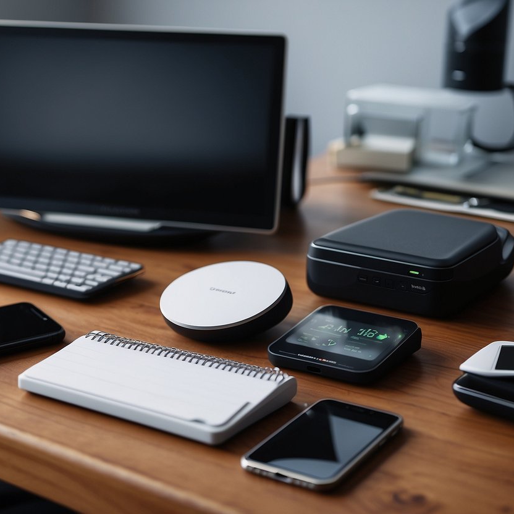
Looking at this picture, how long is the spiral notebook @ <159, 385>? Answer: Around 0.6 ft
Estimate the distance that separates the monitor stand @ <107, 228> and the computer monitor @ <116, 126>. Answer: Around 0.3 ft
How far off is the spiral notebook @ <159, 385> from whoever took this picture? Answer: Around 2.9 ft
Along whichever side is longest, how long is the monitor stand @ <107, 228>? Answer: Around 0.7 ft
